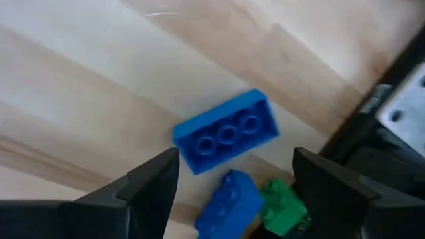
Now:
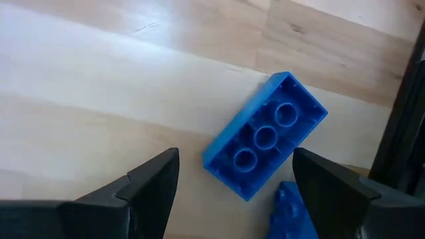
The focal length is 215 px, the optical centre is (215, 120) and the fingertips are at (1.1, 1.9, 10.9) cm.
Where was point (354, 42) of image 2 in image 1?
[322, 80]
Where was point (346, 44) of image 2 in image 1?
[315, 80]
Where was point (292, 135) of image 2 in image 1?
[248, 140]
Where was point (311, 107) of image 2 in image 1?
[271, 127]
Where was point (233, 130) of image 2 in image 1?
[205, 123]
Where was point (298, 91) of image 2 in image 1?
[266, 112]
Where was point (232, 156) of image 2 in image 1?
[196, 139]
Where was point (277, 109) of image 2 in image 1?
[245, 118]
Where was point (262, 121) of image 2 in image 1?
[231, 123]
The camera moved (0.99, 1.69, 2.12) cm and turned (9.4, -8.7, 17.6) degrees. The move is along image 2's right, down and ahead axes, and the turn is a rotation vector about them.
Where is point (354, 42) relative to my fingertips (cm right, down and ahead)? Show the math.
In image 1: (322, 80)
Lens distortion: small
Without the rotation = (322, 80) rotated by (-9.4, 8.7, -17.6) degrees = (348, 76)
Disparity in y = 76 − 42 = 34 px
Pixels from centre = 76 − 120 = -44 px
Depth = (focal length × move down − pixels from centre × move ahead) / disparity = (215 × 1.69 − (-44) × 2.12) / 34 = (363.35 − (-93.28)) / 34 = 456.63 / 34 = 13.4 cm
Right of the camera = (x − centre x) × depth / focal length = (354 − 215) × 13.4 / 215 = 8.7 cm
Down from the camera = (y − centre y) × depth / focal length = (42 − 120) × 13.4 / 215 = -4.9 cm
From the fingertips = (right, down, depth) − fingertips = (8.7, -4.9, 13.4) − (1.1, 1.9, 10.9) = (7.6, -6.8, 2.5) cm
Between the fingers? no
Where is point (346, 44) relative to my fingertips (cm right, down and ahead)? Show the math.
In image 1: (315, 80)
Lens distortion: small
Without the rotation = (315, 80) rotated by (-9.4, 8.7, -17.6) degrees = (341, 79)
Disparity in y = 79 − 44 = 35 px
Pixels from centre = 79 − 120 = -41 px
Depth = (focal length × move down − pixels from centre × move ahead) / disparity = (215 × 1.69 − (-41) × 2.12) / 35 = (363.35 − (-86.92)) / 35 = 450.27 / 35 = 12.9 cm
Right of the camera = (x − centre x) × depth / focal length = (346 − 215) × 12.9 / 215 = 7.9 cm
Down from the camera = (y − centre y) × depth / focal length = (44 − 120) × 12.9 / 215 = -4.6 cm
From the fingertips = (right, down, depth) − fingertips = (7.9, -4.6, 12.9) − (1.1, 1.9, 10.9) = (6.8, -6.5, 2.0) cm
Between the fingers? no
